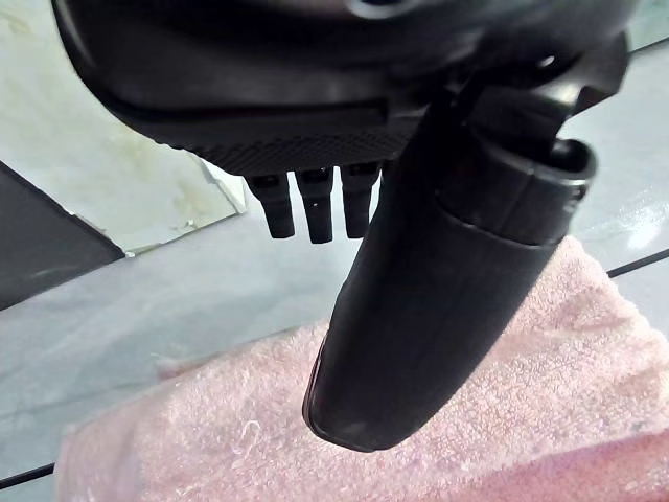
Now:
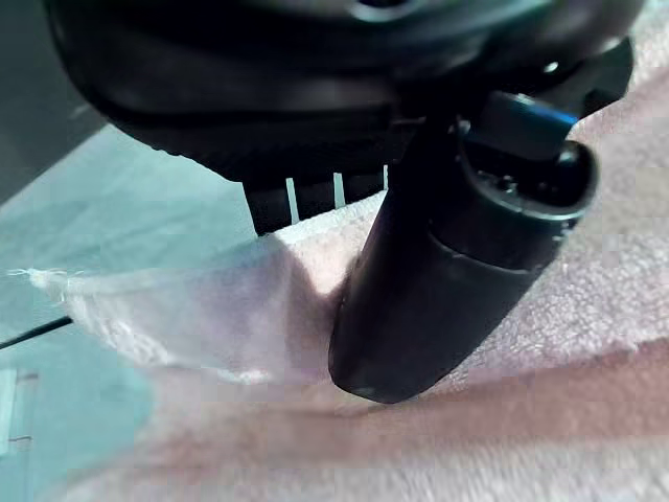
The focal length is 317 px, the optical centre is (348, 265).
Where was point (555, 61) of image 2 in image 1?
on the gripper
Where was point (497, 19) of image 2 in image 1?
on the gripper
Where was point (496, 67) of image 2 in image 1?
on the gripper
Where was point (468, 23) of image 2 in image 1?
on the gripper
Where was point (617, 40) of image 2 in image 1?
on the gripper
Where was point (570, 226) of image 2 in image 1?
on the gripper
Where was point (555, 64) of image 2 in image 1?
on the gripper
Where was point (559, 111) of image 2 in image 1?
on the gripper
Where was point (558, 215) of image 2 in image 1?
on the gripper
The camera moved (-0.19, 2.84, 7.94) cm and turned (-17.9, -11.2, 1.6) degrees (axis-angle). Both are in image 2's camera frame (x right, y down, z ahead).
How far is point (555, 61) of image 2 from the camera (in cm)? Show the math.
In image 1: it moves with the camera, so can't triangulate
Estimated depth: about 4.7 cm
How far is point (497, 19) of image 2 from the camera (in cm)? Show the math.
In image 1: it moves with the camera, so can't triangulate
Estimated depth: about 4.4 cm
